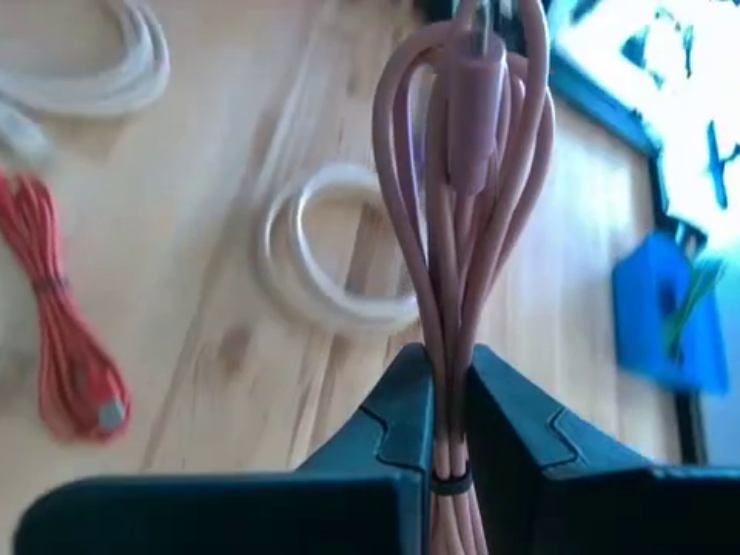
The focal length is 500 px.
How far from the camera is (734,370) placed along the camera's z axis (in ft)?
7.080

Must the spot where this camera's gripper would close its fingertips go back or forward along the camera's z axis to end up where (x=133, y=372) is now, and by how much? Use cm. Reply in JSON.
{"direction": "forward", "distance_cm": 19.4}

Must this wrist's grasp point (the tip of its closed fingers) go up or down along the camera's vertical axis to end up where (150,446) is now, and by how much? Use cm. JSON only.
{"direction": "down", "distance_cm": 7.8}

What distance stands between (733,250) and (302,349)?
117.99 inches

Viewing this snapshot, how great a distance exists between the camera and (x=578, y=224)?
0.568 metres

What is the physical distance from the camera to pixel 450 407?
9.2 cm

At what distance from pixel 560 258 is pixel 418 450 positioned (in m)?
0.510

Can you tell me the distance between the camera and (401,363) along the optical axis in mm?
93

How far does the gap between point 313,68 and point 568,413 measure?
17.56 inches

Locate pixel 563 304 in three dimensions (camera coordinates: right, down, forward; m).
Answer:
(0.201, 0.028, 0.505)

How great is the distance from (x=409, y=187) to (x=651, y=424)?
53.5cm

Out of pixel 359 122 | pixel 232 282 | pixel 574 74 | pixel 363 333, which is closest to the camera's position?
pixel 232 282

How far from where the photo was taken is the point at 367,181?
439 mm

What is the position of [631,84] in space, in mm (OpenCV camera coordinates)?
(397, -294, 730)

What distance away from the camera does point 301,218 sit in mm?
392

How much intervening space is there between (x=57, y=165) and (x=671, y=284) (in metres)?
0.594

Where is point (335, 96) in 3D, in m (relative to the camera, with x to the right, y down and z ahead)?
(-0.031, -0.165, 0.457)

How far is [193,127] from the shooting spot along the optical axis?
37.8cm

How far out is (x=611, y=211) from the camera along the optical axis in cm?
60.8

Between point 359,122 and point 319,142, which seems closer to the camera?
point 319,142

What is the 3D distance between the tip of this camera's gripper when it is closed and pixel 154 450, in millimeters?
246

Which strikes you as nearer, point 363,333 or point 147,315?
point 147,315

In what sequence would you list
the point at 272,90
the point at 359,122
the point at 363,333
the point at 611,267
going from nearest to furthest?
the point at 363,333 < the point at 272,90 < the point at 359,122 < the point at 611,267

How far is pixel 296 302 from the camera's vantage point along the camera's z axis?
367 mm

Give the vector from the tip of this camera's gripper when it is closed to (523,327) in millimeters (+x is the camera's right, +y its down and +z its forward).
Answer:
(128, 29, 358)

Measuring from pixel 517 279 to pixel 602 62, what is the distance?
1.422 feet

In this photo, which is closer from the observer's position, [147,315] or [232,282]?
[147,315]
